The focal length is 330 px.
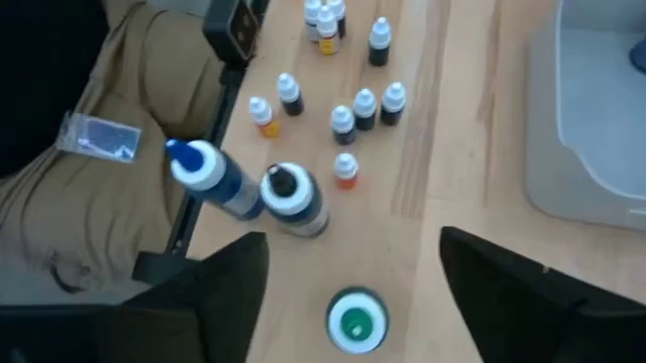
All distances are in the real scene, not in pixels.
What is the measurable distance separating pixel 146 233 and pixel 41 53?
295 mm

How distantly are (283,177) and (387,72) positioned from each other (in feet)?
0.604

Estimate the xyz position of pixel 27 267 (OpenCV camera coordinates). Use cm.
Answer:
(-48.4, 13.7, 53.1)

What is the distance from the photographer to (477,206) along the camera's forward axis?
0.260 metres

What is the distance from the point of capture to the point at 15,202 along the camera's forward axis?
50.9 centimetres

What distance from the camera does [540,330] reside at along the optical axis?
0.065 metres

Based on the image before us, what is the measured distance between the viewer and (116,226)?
0.506m

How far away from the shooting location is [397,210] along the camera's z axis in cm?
26.5

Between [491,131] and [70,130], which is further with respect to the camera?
[70,130]

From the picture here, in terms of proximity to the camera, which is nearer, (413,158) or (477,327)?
(477,327)

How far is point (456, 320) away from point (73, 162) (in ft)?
1.958

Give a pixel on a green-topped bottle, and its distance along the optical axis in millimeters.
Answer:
(355, 321), 155 millimeters

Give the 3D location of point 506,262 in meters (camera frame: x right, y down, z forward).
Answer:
(0.043, 0.019, 0.078)

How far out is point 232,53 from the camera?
300mm

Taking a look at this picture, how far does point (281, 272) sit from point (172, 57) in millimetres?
462

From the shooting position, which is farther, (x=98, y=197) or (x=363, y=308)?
(x=98, y=197)

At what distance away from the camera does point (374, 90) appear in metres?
0.301

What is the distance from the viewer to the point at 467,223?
0.257 meters
